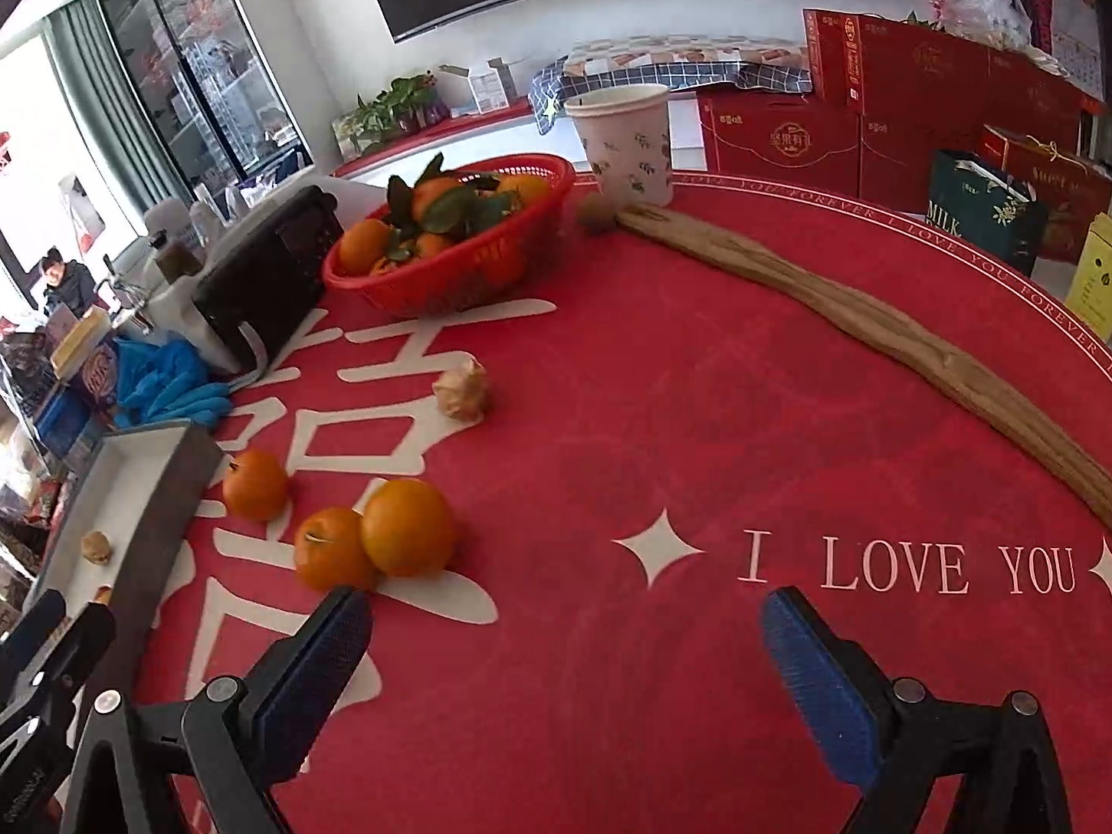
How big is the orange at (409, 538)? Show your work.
Real size: about 3.3 cm
Edges: (409, 478), (409, 576)
Size in pixels = 576 - 478 = 98 px
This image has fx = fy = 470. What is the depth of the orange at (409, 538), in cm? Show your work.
Distance = focal length * real size / size in pixels = 470 * 3.3 / 98 = 15.8 cm
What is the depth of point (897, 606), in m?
0.11
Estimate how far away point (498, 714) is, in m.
0.13
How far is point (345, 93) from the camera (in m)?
1.44
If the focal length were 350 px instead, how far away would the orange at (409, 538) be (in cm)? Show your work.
Distance = focal length * real size / size in pixels = 350 * 3.3 / 98 = 11.8 cm
